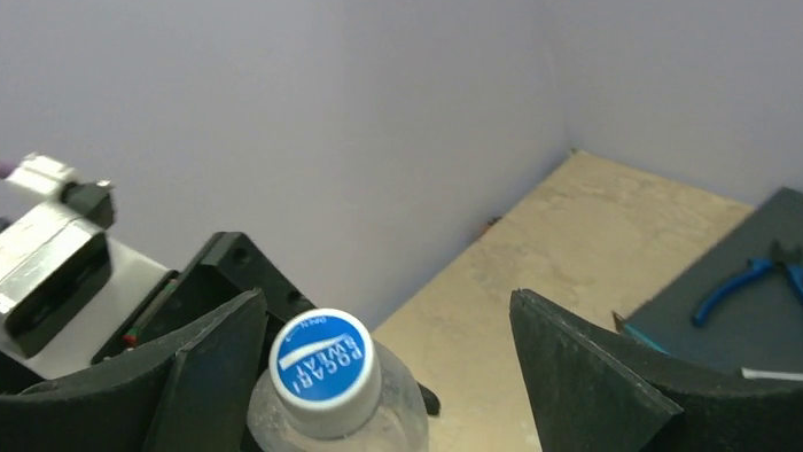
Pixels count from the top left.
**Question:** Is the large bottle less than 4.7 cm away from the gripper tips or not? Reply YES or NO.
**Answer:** YES

